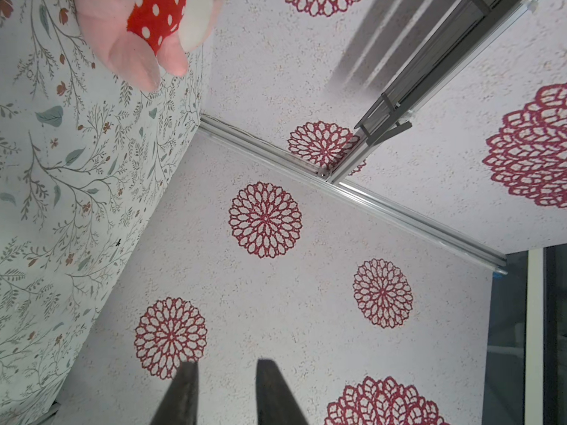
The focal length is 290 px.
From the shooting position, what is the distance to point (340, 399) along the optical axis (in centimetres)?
72.4

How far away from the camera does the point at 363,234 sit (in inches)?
34.67

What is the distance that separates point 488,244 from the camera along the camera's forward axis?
0.93m

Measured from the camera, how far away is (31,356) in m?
0.35

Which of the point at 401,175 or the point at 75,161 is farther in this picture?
the point at 401,175

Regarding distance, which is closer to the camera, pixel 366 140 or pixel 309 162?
pixel 366 140

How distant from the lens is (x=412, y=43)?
52.5 cm

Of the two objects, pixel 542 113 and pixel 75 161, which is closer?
pixel 75 161

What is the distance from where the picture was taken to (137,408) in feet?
1.91

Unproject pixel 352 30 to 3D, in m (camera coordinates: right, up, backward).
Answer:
(0.113, 0.295, -0.530)

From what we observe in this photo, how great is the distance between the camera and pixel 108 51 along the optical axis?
219 mm

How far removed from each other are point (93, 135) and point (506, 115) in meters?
0.67

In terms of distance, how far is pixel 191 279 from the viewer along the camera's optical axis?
27.49 inches

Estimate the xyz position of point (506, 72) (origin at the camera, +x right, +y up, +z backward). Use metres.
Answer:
(0.336, 0.204, -0.523)

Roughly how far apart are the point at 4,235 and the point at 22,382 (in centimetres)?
27.6

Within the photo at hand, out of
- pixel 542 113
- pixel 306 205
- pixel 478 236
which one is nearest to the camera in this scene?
pixel 542 113

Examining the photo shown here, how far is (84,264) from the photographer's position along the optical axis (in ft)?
1.32

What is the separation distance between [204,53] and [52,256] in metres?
0.48

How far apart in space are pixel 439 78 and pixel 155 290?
0.66 m

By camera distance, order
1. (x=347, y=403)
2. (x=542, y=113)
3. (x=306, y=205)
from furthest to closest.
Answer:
1. (x=306, y=205)
2. (x=347, y=403)
3. (x=542, y=113)

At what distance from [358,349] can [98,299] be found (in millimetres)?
628

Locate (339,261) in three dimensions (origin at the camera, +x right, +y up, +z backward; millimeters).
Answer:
(144, -127, -833)

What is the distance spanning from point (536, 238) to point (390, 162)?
410mm
